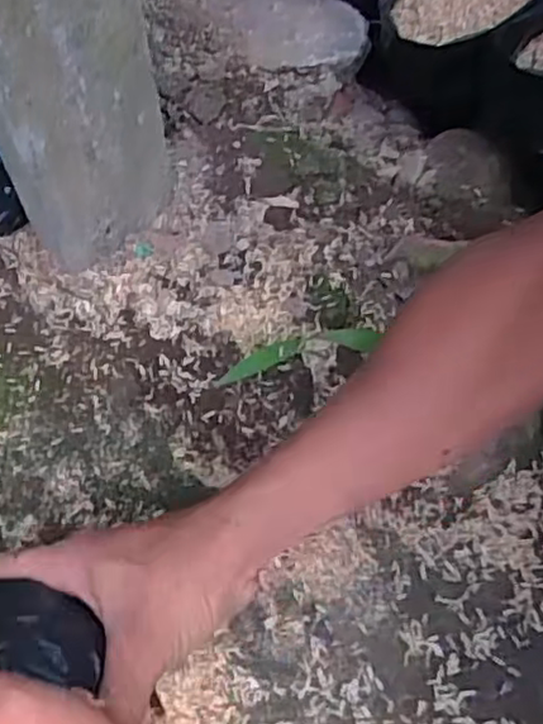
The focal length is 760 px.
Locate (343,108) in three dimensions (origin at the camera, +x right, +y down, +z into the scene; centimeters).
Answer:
(6.6, -23.4, 68.5)

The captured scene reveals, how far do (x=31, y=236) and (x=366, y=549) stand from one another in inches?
13.64

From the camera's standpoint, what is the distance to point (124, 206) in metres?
0.558

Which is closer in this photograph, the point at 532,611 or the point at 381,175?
the point at 532,611

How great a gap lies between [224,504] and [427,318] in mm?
141

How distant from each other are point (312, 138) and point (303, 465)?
0.360m

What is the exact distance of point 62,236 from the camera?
1.765 ft

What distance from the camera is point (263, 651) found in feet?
1.611

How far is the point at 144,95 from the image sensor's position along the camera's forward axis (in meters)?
0.497

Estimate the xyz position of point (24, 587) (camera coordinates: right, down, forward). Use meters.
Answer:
(-0.124, 0.112, 0.381)

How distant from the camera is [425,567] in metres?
0.530

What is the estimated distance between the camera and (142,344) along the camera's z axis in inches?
22.06

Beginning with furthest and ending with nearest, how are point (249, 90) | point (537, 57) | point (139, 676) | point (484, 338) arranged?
point (249, 90) > point (537, 57) > point (484, 338) > point (139, 676)

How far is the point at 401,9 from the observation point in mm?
637

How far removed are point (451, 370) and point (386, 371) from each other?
1.26 inches

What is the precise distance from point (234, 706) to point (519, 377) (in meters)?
0.264

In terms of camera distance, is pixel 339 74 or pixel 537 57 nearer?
pixel 537 57

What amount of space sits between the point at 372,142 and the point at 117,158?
25.6 centimetres

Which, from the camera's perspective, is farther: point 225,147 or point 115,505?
point 225,147

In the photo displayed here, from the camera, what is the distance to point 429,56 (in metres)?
0.593

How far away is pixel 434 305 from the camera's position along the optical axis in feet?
1.314

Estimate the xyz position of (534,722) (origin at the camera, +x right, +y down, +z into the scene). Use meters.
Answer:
(0.158, 0.217, 0.502)

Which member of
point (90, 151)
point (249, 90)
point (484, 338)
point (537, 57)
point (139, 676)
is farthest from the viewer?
point (249, 90)
